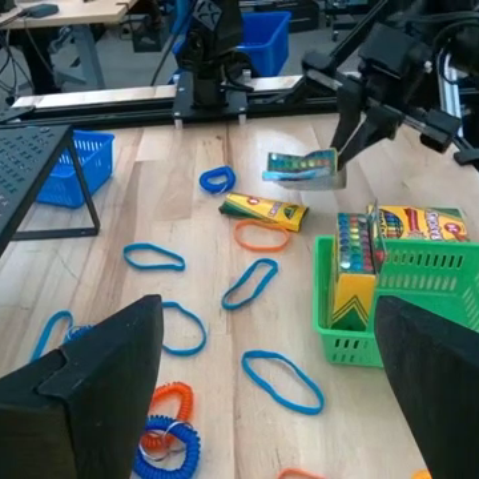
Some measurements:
Say someone nudges the blue coil at (160,423) straight away from the middle of the picture. Would it slide left or right?
=> left
Suppose a hand presses on the camera-view left side of the blue coil at (160,423) and shoves it sideways; will the blue coil at (160,423) go toward the gripper or away from the gripper?
=> toward the gripper
The green basket at (441,274) would end up on which side, right or left, if the picture were turned through 180°?
=> left
Which side should I shove the green basket at (441,274) from, left or right, so it slides out of the frame across the more distant side edge?
=> right
